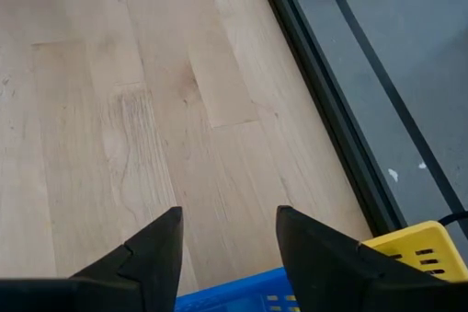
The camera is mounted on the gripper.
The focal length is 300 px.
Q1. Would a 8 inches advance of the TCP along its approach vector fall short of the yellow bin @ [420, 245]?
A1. no

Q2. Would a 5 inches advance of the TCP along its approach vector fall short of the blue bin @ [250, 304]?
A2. no

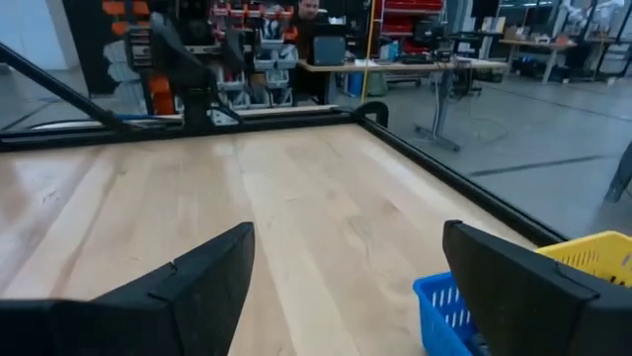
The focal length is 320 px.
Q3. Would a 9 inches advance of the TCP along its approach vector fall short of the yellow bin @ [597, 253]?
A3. no

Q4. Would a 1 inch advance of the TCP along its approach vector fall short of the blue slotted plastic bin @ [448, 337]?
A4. yes

